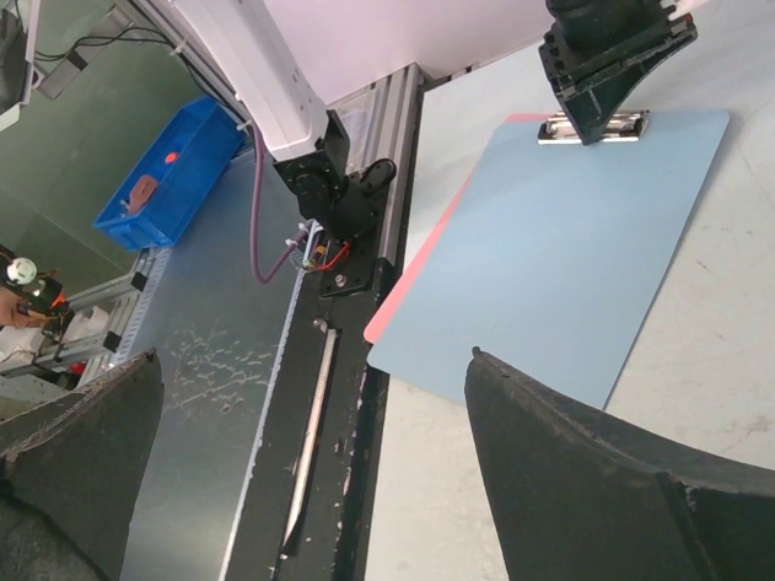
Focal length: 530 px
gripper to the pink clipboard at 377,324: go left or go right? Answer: right
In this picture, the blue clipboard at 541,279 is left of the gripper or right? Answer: right
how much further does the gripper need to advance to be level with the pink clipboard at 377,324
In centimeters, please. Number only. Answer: 24.1
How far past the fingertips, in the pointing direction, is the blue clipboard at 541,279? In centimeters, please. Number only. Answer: 21.9
